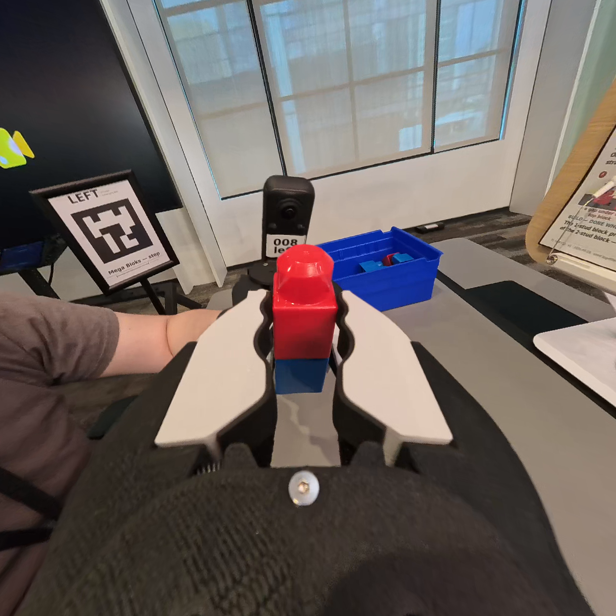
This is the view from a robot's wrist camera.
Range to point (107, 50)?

99.8 cm

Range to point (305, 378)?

15.3 cm

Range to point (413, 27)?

222.0 cm

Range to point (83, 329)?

35.9 cm

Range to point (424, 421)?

6.7 cm

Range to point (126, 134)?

113.2 cm

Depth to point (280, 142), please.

252.3 cm

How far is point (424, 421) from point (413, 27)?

336.7 cm

